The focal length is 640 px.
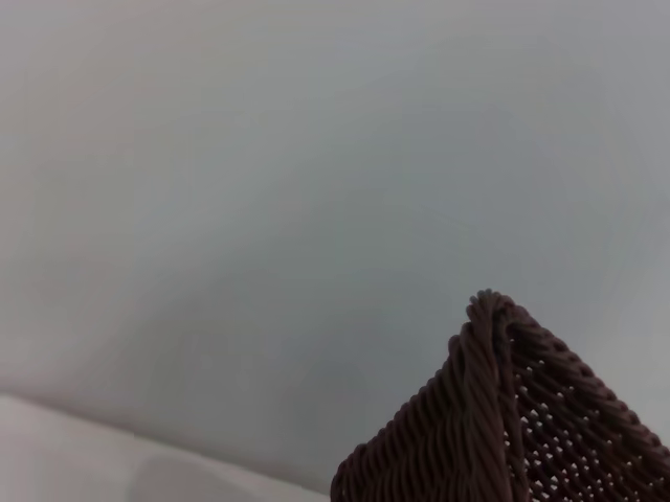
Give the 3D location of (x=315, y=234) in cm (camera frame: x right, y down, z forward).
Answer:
(-0.7, -1.1, 35.6)

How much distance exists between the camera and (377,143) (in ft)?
1.112

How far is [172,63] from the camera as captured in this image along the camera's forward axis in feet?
0.927

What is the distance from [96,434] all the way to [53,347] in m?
0.054

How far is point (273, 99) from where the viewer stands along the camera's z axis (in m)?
0.308

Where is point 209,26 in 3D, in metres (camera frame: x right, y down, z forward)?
(-0.052, -0.099, 0.280)

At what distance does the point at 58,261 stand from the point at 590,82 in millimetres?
303

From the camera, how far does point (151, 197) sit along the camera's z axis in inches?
12.20

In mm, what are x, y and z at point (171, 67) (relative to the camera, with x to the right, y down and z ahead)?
(-69, -82, 283)

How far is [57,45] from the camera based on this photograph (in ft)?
0.864

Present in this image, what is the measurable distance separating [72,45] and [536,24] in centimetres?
22.6

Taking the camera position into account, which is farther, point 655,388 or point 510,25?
point 655,388

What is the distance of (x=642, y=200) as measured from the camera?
1.401ft

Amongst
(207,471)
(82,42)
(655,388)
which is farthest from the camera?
(655,388)

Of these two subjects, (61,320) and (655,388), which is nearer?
(61,320)

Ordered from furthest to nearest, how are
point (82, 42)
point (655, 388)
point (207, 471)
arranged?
point (655, 388) > point (207, 471) > point (82, 42)

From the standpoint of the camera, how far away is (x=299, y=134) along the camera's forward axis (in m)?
0.322

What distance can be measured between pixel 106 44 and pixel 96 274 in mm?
115

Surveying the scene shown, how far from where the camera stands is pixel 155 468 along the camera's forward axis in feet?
1.186

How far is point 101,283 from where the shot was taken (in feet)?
1.075

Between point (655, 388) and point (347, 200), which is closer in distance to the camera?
point (347, 200)

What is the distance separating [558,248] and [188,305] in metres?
0.242

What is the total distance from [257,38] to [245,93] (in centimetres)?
2.6
